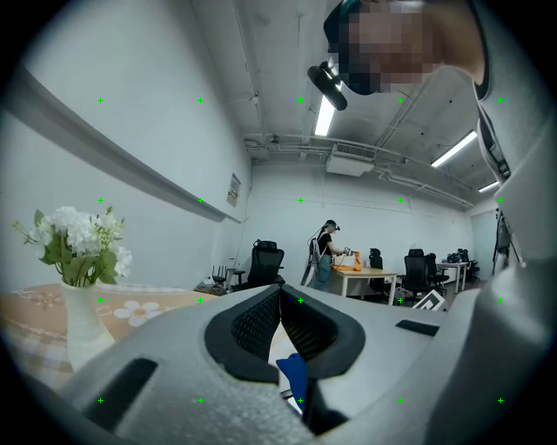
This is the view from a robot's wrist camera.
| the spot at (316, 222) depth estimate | 281cm |
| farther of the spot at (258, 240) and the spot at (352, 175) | the spot at (352, 175) |
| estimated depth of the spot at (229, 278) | 237cm |
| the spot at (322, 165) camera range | 304cm |
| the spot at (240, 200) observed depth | 263cm |
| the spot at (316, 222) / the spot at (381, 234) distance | 168cm |
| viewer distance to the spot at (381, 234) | 267cm |
